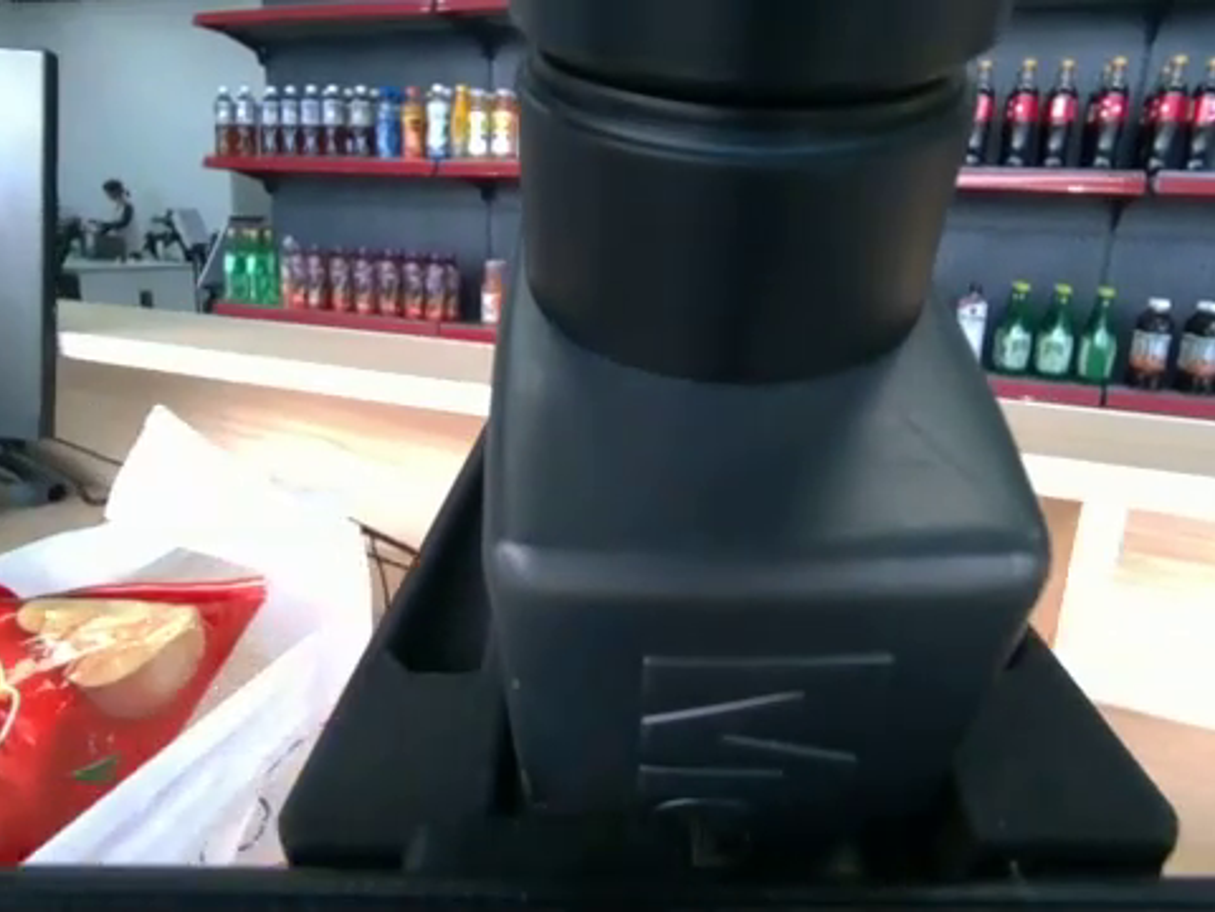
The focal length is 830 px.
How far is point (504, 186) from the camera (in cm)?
203.0
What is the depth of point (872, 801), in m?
0.072
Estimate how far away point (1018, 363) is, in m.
1.677
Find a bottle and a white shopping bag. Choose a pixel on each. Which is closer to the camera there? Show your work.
Bottle: pixel (1211, 89), depth ~ 146.3 cm
White shopping bag: pixel (198, 502), depth ~ 31.7 cm
Comparison: 31.7 < 146.3
Closer to the camera: white shopping bag
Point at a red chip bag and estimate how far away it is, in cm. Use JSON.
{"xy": [1, 700], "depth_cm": 25.9}
